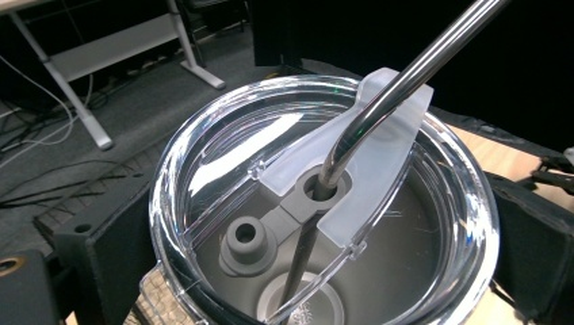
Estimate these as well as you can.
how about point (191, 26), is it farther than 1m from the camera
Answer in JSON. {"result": true}
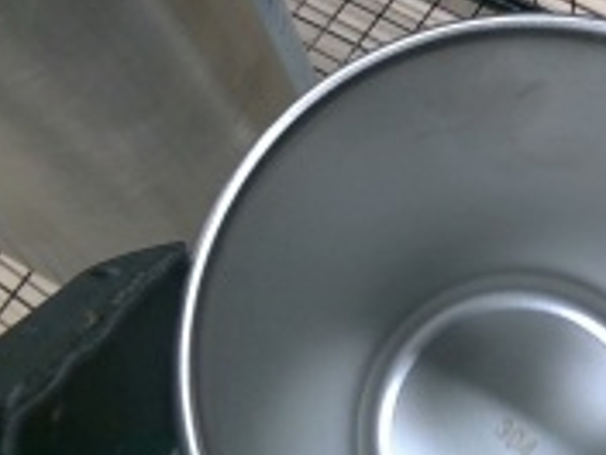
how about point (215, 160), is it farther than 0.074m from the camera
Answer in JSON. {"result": true}
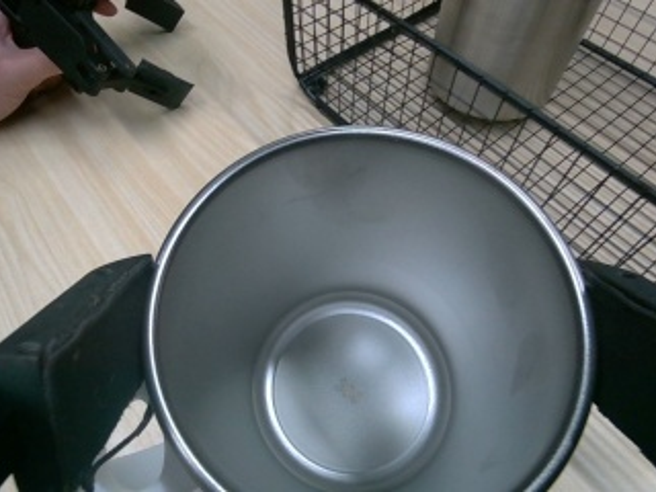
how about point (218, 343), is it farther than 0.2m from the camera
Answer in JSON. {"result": false}
